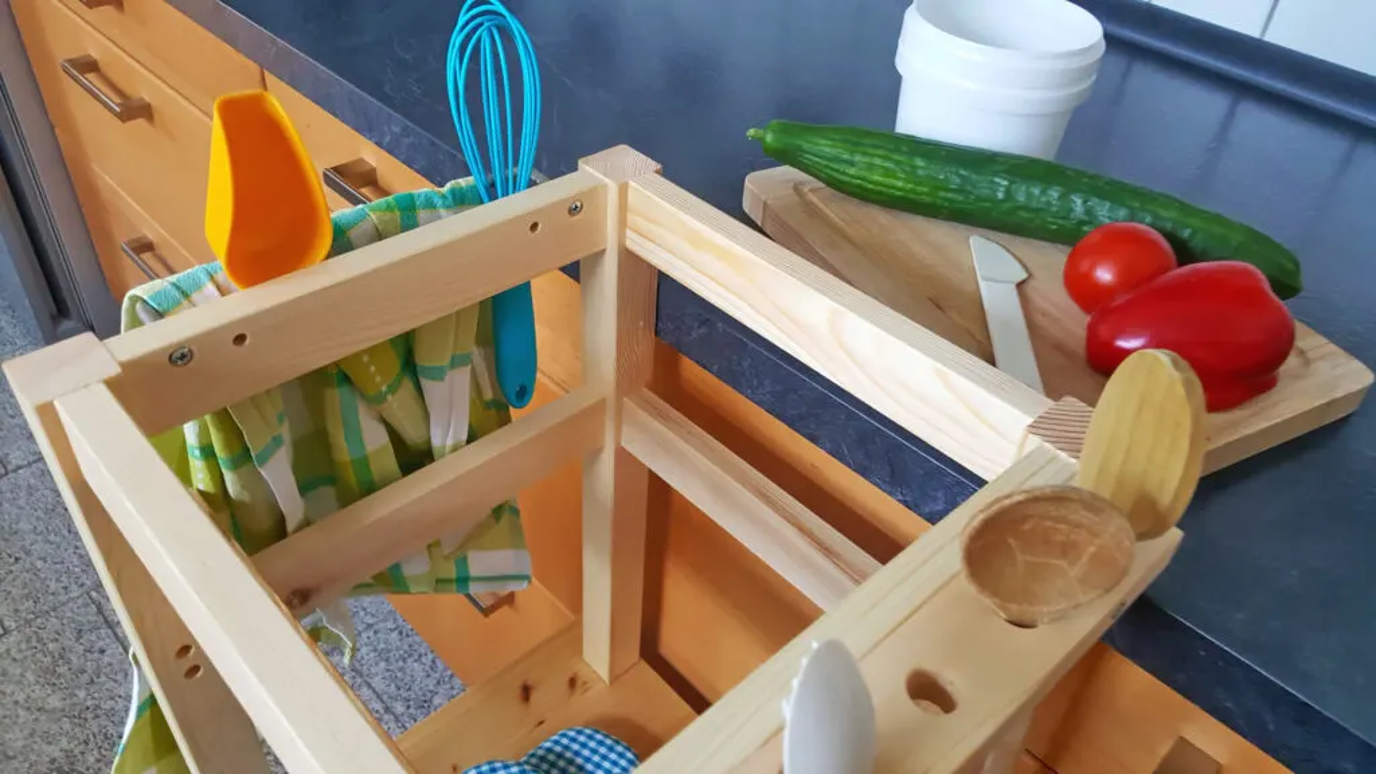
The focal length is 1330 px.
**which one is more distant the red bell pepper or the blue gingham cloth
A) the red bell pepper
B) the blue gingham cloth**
B

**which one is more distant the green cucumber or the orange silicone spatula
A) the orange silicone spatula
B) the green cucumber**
B

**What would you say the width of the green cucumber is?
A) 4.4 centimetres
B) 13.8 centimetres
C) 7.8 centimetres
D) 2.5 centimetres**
A

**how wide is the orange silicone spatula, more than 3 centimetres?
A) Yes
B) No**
A

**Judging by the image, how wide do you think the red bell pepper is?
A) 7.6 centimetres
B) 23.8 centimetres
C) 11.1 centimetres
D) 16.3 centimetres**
A

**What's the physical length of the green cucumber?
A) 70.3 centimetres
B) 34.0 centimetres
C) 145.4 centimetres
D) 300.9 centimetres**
B

